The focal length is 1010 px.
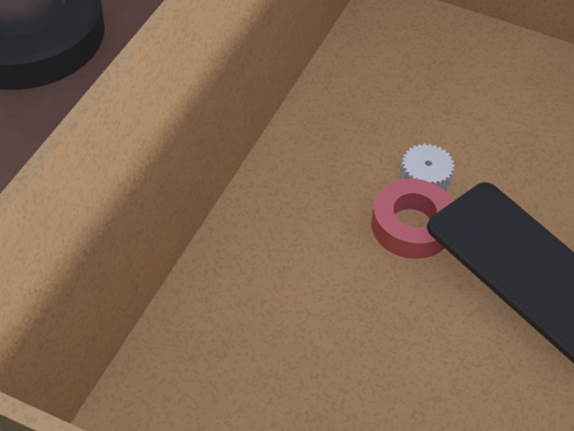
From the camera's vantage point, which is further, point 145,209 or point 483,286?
point 483,286

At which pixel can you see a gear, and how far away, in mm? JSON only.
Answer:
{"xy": [428, 165], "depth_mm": 774}

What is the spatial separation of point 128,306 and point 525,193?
1.041 ft

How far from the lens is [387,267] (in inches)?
28.57

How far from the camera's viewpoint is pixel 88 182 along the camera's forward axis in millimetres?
540

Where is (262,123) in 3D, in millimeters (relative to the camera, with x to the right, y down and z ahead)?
(-19, -72, 794)

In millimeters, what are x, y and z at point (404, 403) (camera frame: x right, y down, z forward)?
(77, 123, 658)

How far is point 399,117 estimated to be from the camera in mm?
819

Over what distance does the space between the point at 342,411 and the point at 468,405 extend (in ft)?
0.273

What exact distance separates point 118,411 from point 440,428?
20.7 cm

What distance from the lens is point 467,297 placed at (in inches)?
28.03

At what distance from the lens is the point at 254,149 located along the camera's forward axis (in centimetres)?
79.1

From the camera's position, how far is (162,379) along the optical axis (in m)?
0.663

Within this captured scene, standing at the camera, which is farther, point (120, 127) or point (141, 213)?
point (141, 213)

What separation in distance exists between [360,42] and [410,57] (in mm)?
46

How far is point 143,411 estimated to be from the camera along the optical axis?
0.648 metres

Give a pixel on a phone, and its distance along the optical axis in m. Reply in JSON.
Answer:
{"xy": [534, 274], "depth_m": 0.700}

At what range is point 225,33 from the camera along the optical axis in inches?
25.55

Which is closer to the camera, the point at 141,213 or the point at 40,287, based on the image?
the point at 40,287
